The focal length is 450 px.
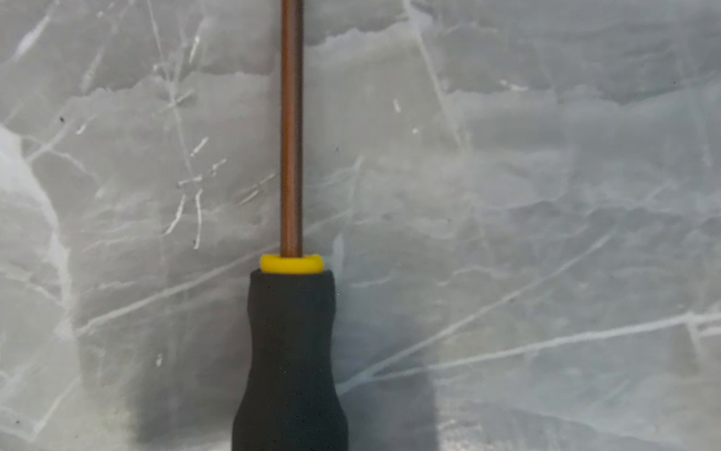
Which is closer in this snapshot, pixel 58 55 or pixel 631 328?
pixel 58 55

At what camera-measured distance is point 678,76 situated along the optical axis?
0.384 feet

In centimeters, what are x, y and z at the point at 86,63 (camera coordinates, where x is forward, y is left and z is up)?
(9.7, 6.3, 3.5)

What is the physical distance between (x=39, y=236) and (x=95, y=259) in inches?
0.56

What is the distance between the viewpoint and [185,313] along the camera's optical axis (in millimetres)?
102

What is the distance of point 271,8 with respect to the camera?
10.3 centimetres

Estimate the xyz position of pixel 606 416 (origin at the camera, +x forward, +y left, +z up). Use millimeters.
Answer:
(117, -59, -44)

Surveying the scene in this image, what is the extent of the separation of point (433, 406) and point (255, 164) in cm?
7.0

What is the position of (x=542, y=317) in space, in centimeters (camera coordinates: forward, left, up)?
(11.4, -4.3, -2.1)

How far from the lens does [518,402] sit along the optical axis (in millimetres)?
114

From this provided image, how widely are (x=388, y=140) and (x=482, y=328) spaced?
0.048 meters

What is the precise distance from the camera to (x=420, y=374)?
0.362 feet

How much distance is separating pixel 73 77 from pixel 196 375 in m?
0.072

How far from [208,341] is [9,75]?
0.243 ft

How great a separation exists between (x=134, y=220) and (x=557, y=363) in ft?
0.352

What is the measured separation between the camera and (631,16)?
0.115 m

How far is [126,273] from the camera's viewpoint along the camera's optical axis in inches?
3.92

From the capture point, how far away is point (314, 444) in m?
0.086

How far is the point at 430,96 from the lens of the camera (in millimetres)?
109

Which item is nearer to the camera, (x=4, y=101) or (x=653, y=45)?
(x=4, y=101)
